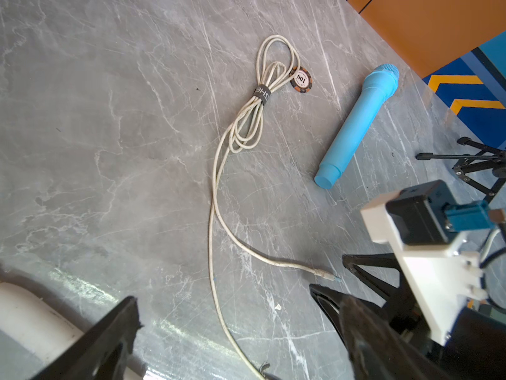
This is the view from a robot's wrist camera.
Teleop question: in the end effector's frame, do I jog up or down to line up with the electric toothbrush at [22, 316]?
Down

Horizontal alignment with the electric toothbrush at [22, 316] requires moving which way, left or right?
Left

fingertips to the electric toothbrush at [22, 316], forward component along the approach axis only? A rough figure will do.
3 centimeters

